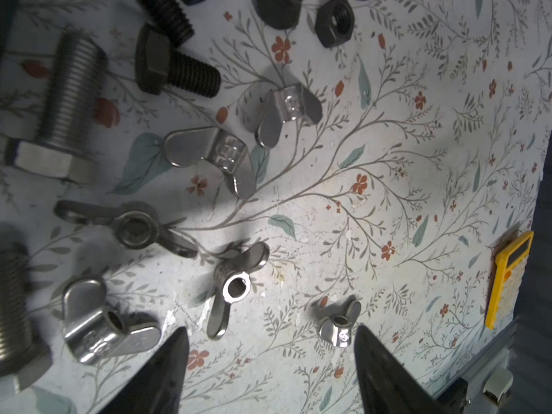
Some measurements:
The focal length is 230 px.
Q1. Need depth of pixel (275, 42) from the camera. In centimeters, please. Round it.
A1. Approximately 13 cm.

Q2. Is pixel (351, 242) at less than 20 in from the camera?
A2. Yes.

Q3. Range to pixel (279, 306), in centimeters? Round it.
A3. Approximately 17 cm.

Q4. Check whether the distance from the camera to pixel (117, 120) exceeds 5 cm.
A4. Yes.

